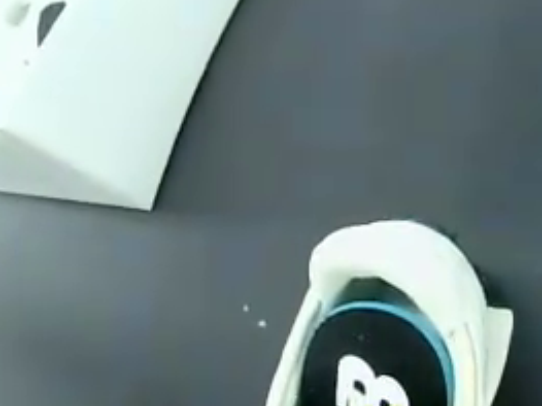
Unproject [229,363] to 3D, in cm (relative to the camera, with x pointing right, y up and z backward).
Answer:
(-2.8, -9.4, -25.0)

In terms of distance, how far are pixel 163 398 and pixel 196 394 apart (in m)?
0.028

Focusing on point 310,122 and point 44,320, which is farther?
point 44,320

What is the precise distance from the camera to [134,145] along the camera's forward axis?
298 millimetres

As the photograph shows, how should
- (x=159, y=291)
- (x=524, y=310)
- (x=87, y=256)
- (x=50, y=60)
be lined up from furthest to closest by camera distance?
(x=87, y=256) > (x=159, y=291) > (x=50, y=60) > (x=524, y=310)

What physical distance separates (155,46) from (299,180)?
14.7 centimetres

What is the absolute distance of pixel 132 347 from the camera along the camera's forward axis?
0.286 m

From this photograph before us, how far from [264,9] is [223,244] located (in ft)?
0.694

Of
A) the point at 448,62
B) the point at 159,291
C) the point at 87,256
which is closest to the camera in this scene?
the point at 448,62

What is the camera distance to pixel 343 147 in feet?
0.890

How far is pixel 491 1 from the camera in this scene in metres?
0.271

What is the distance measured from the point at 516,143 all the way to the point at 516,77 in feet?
0.167

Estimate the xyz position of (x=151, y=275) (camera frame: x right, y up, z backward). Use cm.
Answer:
(-8.6, -4.8, -30.0)

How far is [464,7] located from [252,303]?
0.255 m

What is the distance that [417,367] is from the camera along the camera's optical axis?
0.380 feet

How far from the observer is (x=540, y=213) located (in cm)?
20.4

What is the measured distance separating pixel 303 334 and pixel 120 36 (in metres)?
0.228

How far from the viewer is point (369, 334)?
12.7 centimetres

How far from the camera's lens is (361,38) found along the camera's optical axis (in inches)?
11.90

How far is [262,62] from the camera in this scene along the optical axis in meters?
0.332

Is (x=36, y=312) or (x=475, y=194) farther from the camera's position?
(x=36, y=312)

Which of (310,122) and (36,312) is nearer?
(310,122)

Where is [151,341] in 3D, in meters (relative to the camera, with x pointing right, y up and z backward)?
(-0.085, -0.090, -0.281)
